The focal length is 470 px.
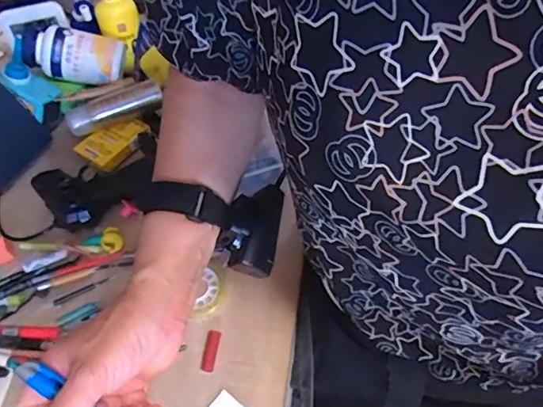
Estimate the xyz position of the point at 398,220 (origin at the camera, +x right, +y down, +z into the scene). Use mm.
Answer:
(56, 8, 211)

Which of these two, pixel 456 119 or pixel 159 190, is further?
pixel 159 190

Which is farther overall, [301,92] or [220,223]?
[220,223]

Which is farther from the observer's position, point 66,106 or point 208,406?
point 66,106

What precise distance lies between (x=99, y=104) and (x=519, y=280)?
546 millimetres

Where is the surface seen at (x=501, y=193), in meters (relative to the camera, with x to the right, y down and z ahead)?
(0.087, -0.004, 0.181)

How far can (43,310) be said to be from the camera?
0.493 metres

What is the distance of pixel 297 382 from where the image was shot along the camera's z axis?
44.4 centimetres

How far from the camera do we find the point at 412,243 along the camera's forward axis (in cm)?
21.9

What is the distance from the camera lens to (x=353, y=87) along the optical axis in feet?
0.647

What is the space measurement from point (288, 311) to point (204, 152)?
7.90 inches

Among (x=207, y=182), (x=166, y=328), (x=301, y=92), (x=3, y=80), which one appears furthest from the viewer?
(x=3, y=80)

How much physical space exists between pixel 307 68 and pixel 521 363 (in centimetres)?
22.9

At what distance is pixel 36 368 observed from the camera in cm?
30.4

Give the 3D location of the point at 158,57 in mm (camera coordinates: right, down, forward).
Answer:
(-158, -205, 665)

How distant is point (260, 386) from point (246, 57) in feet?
0.959

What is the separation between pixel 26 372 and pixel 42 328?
188 mm

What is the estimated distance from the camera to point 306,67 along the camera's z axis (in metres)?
0.208

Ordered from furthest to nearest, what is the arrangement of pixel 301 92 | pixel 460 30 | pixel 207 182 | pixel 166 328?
pixel 207 182
pixel 166 328
pixel 301 92
pixel 460 30

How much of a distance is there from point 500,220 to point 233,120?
23.6cm

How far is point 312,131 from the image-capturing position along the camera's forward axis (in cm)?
21.7

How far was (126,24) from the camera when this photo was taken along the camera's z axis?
65.0 centimetres

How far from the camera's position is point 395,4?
18.1cm
